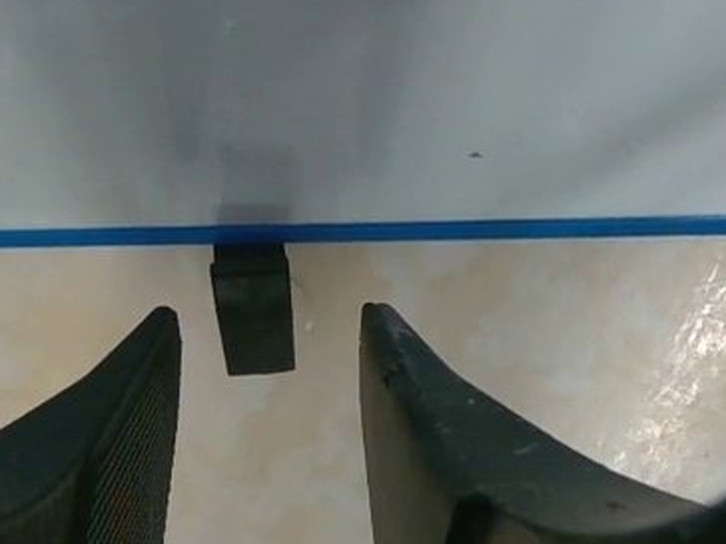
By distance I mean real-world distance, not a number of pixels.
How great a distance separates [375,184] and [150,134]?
0.037 metres

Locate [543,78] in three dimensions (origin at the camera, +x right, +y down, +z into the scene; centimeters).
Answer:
(2.3, -2.5, 11.3)

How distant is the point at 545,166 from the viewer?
0.135 m

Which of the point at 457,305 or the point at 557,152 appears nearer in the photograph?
the point at 557,152

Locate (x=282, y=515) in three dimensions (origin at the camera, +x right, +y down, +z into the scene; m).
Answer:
(-0.019, 0.055, 0.199)

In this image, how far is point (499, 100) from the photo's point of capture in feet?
0.385

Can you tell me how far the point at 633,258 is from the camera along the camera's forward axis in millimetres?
180

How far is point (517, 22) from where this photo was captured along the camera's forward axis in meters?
0.102

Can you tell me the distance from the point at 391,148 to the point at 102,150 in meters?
0.044

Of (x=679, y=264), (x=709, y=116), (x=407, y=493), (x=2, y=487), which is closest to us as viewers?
(x=2, y=487)

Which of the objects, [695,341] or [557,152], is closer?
[557,152]

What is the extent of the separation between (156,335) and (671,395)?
0.116 m

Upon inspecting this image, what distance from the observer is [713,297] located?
0.600ft

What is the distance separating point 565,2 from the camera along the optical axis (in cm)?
9.9

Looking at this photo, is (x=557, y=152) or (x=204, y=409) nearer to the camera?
(x=557, y=152)

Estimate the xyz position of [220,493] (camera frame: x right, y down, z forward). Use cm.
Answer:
(-3.3, 5.0, 19.8)

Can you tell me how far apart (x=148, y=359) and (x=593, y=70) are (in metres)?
0.068

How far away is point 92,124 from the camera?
120mm

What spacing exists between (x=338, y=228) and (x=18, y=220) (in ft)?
0.186

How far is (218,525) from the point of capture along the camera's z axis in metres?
0.200

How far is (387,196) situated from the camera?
0.143m

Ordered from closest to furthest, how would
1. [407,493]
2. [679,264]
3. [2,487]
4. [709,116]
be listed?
[2,487] → [407,493] → [709,116] → [679,264]

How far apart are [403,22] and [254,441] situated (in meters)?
0.118
